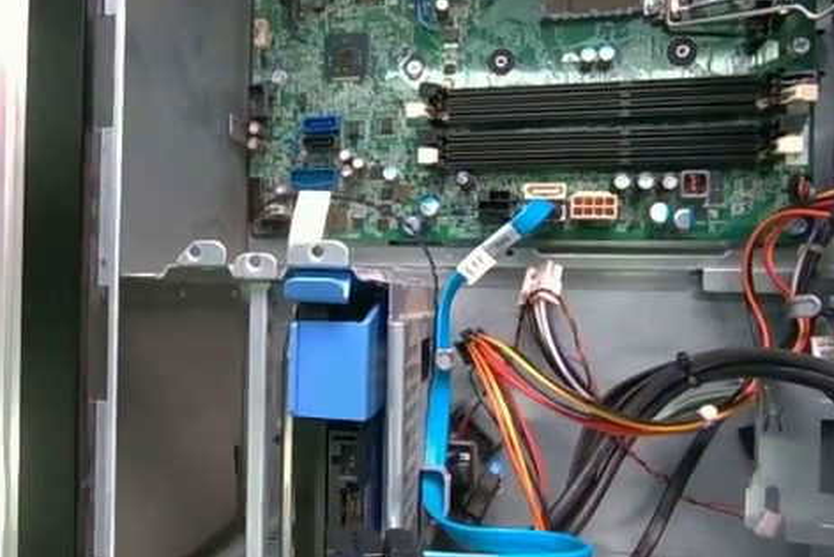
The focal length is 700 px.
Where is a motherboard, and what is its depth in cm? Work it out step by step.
Location: (495, 29)
Opposite edges: (254, 45), (814, 50)
Span in the image = √((814 − 254)² + (50 − 45)²) = 560 px
Real span ≈ 24.2 cm
Distance = focal length × real span ÷ span in the image = 700 × 24.2 ÷ 560 = 30.2 cm
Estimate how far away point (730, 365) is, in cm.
24.4
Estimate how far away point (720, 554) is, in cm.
30.2
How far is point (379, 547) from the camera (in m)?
0.150
